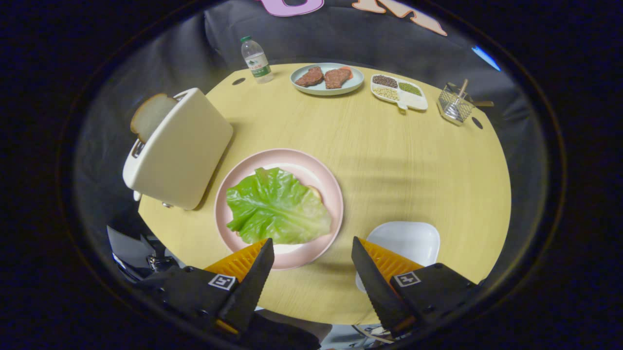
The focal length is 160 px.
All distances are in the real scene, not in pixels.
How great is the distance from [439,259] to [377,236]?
0.142 m

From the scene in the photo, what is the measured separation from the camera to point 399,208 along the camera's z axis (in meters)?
0.229

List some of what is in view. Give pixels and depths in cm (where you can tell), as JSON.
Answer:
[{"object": "white tray", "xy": [411, 238], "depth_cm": 20.1}, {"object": "smooth cream toaster", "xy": [180, 150], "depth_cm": 18.8}, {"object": "plastic bottle", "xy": [256, 59]}, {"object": "wire basket", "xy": [455, 104]}, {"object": "pink plate", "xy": [331, 194], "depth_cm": 23.6}]

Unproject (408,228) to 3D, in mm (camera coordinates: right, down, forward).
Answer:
(144, 83, 208)

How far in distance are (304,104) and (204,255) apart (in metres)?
0.438

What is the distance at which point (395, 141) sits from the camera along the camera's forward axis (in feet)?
0.916

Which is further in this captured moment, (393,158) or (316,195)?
(393,158)

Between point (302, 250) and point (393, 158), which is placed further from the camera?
point (393, 158)

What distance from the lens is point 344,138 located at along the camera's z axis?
290 millimetres

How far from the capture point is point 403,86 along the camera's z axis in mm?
329

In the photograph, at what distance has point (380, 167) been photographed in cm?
25.9

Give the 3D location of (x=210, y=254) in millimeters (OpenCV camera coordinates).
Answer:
(-198, 159, 223)

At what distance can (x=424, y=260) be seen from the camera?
0.181m

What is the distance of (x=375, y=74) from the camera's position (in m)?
0.363

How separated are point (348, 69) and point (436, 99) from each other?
1.005ft

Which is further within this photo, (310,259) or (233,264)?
(310,259)

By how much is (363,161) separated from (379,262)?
0.673ft

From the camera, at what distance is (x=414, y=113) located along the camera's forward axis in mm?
309
